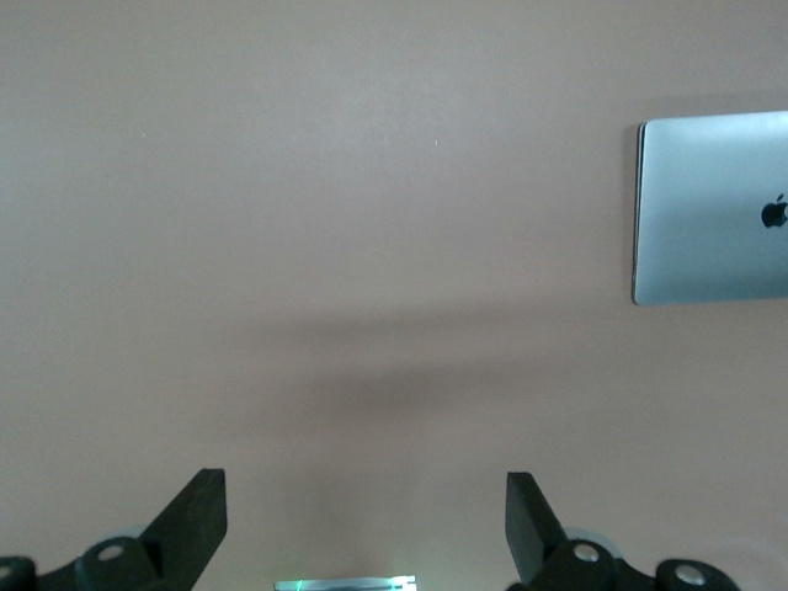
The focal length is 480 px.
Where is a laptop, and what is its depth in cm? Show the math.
Pixel: (712, 172)
Opposite edges: (709, 116), (709, 301)
Size in pixels = 301 - 116 = 185 px
Actual size: about 21.0 cm
Distance = focal length * actual size / size in pixels = 480 * 21.0 / 185 = 54.5 cm
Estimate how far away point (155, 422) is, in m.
0.601
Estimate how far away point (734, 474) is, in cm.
61.7
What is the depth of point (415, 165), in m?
0.537
